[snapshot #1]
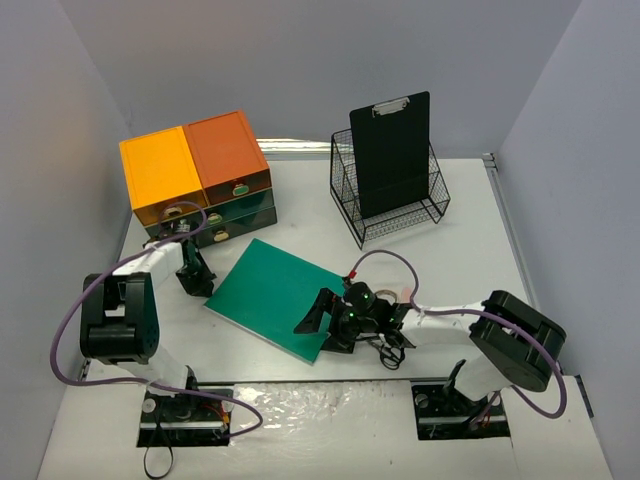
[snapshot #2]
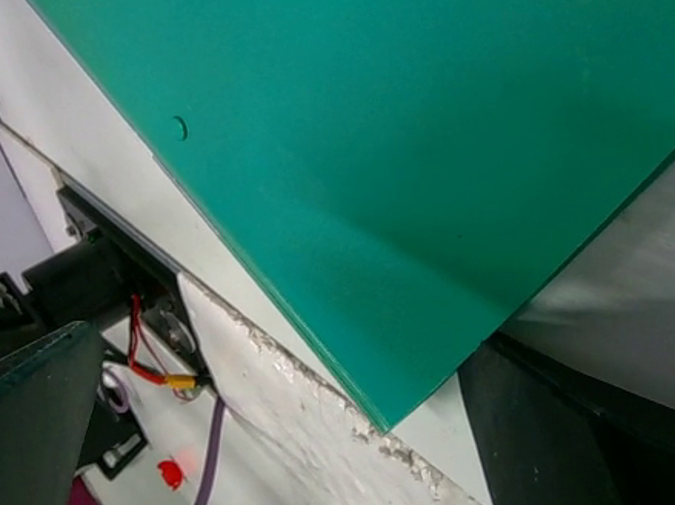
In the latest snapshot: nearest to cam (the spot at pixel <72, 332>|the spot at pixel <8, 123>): the spot at pixel <72, 332>
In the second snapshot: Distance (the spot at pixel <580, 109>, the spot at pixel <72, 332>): 111 mm
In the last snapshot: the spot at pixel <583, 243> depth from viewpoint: 113 mm
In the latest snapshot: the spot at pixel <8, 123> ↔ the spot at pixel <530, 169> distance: 544 mm
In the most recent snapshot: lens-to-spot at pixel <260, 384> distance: 310 mm
